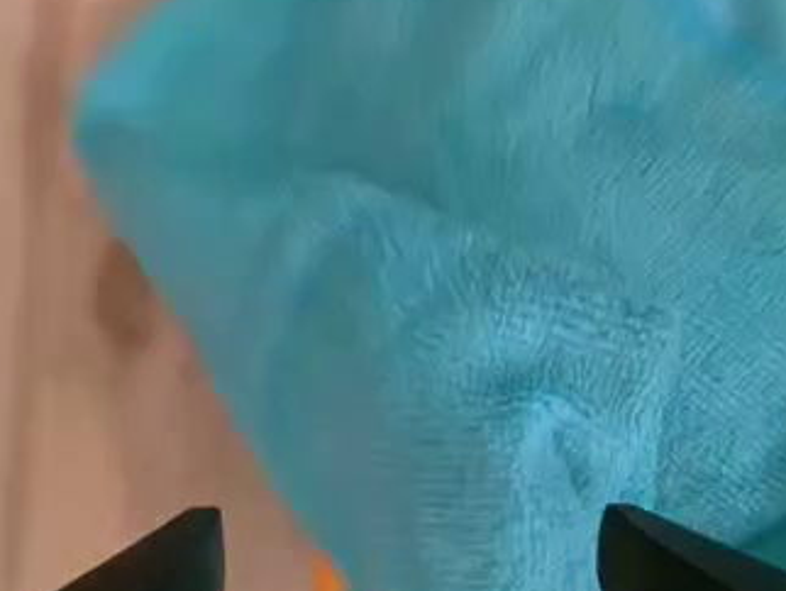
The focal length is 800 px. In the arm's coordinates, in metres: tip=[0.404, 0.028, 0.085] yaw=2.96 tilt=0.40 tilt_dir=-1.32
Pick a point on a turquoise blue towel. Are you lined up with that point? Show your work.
Turquoise blue towel: at (584, 233)
Where the gripper would land: (434, 513)
Error right in the picture ≈ 0.029 m
Error up in the picture ≈ 0.054 m
Picture right, in the arm's axes = (cos(yaw), sin(yaw)) = (cos(2.96), sin(2.96)) = (-0.984, 0.181)
Picture up, in the arm's axes = (-sin(yaw), cos(yaw)) = (-0.181, -0.984)
Move = error right · picture right + error up · picture up = 0.029 · (-0.984, 0.181) + 0.054 · (-0.181, -0.984) = (-0.038, -0.048) m
Goal = tip + move = (0.404, 0.028) + (-0.038, -0.048) = (0.366, -0.020) m
Distance to move = √((-0.038)² + (-0.048)²) = 0.061 m
Lined up (within 0.02 m)? 0.061 ≥ 0.02, so no
